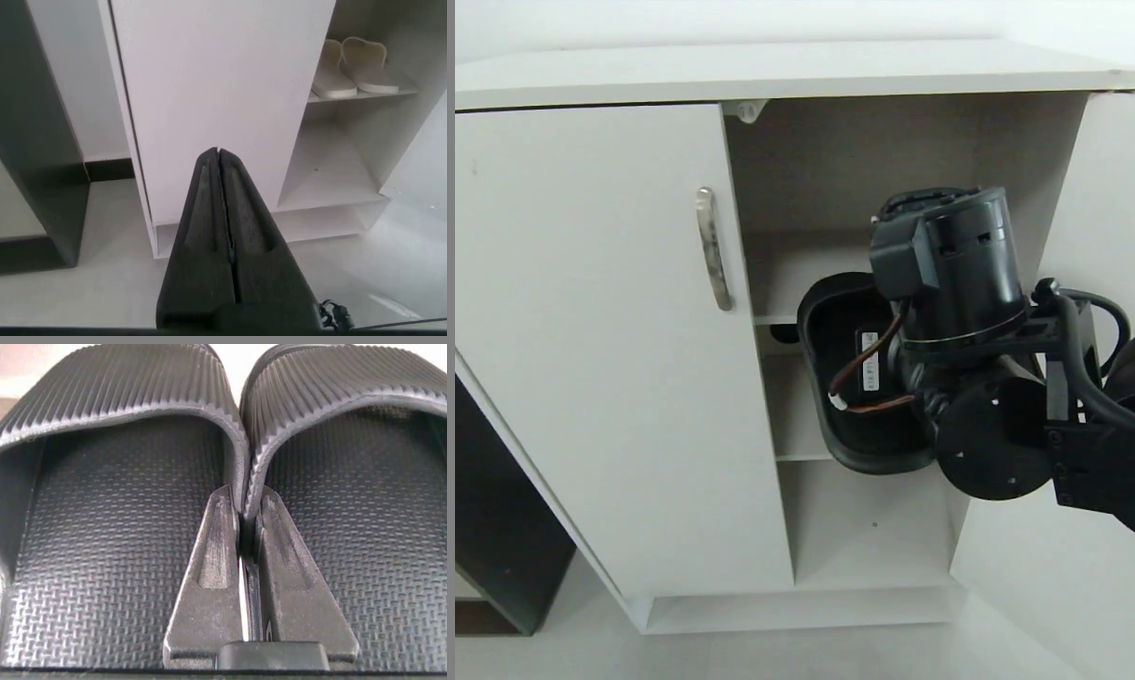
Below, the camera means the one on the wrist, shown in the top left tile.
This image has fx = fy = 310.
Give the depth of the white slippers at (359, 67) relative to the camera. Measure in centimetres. 57.2 cm.
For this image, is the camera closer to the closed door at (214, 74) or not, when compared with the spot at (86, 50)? Yes.
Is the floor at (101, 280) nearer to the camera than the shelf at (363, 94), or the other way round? The shelf.
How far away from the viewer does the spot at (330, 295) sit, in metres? 0.664 m.
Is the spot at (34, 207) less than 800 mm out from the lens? Yes.
